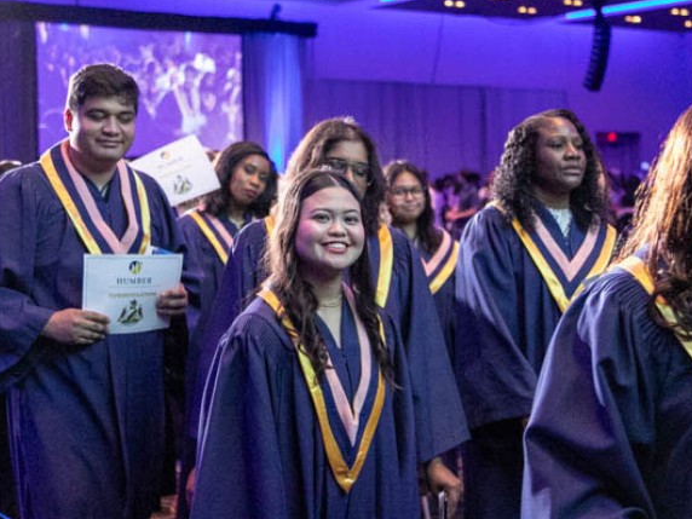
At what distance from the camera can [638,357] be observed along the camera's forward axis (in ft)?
6.85

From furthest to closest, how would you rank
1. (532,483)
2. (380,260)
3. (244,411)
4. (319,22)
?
(319,22) > (380,260) > (244,411) > (532,483)

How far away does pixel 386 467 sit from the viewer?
3.37 meters

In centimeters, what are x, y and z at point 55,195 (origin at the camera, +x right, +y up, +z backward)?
(-97, 21, -421)

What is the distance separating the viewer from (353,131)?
4.33 metres

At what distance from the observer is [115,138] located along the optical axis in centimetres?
420

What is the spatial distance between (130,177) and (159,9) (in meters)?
13.4

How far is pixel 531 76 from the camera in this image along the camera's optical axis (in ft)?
68.6

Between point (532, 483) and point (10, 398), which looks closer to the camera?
point (532, 483)

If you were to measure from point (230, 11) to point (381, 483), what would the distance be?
15129 millimetres

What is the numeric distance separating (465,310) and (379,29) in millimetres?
15146

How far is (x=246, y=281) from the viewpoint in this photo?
4197 millimetres

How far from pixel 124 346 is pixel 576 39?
18.1 metres

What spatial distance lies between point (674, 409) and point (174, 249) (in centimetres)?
277

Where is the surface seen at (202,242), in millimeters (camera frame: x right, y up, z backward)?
(-728, 86, -6430)

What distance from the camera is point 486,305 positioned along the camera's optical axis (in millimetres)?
4455

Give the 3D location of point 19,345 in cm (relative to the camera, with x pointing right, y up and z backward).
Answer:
(-105, -28, -407)

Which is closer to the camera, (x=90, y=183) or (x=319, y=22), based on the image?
(x=90, y=183)

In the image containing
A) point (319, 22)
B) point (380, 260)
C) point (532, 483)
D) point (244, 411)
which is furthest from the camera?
point (319, 22)

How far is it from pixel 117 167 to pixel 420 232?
2.89 m

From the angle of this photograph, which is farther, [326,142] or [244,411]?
[326,142]

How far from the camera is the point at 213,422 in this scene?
10.6 ft

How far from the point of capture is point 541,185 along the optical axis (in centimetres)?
463
